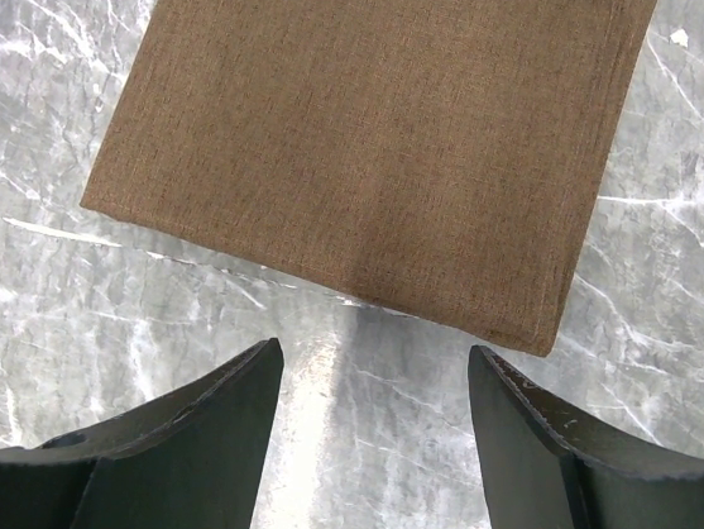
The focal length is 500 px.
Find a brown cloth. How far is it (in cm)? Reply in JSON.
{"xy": [396, 148], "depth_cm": 24.8}
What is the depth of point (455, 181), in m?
0.248
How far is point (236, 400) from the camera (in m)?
0.111
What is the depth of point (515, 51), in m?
0.251
